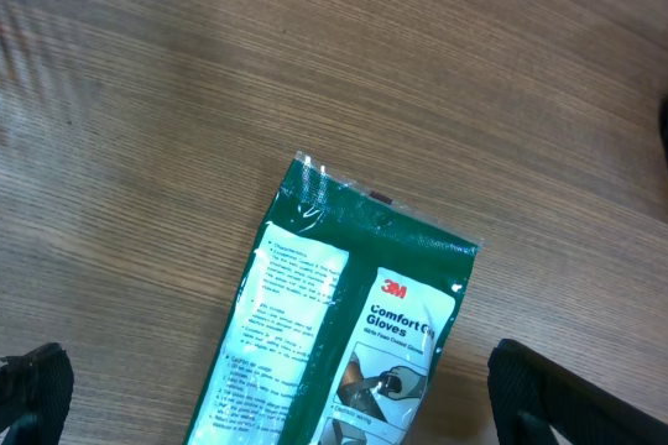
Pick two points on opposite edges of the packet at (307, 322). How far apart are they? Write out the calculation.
Physical size ≈ 13.0 cm
Edges: (237, 295), (433, 371)
Apparent size = sqrt((433 - 237)^2 + (371 - 295)^2) = 210 px
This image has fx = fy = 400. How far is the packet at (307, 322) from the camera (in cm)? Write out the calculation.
Depth = focal length * physical size / apparent size = 400 * 13.0 / 210 = 24.8 cm
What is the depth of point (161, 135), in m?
0.235
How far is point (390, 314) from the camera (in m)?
0.240
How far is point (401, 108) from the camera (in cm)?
26.7
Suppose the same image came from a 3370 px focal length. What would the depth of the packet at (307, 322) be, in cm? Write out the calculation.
Depth = focal length * physical size / apparent size = 3370 * 13.0 / 210 = 208.6 cm
